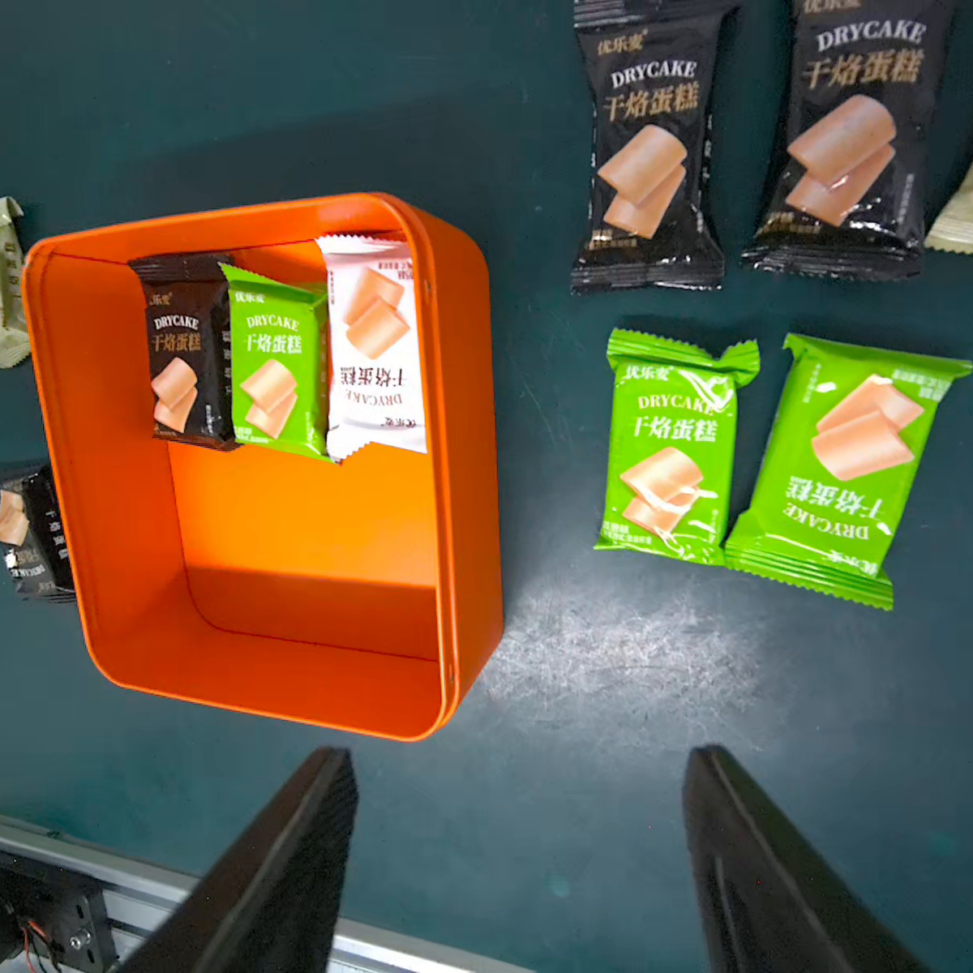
Operator: gripper axis vs the green packet at column 816, row 529: inside 0.05 meters?
(A) Yes
(B) No
Robot: (B) No
Operator: lateral delta fingertips to the black packet at column 870, row 49
(A) right by 0.102 meters
(B) left by 0.102 meters
Robot: (A) right by 0.102 meters
Operator: Still short of the orange storage box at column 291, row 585 after the jaws advance 0.2 meters straight ahead?
(A) Yes
(B) No
Robot: (B) No
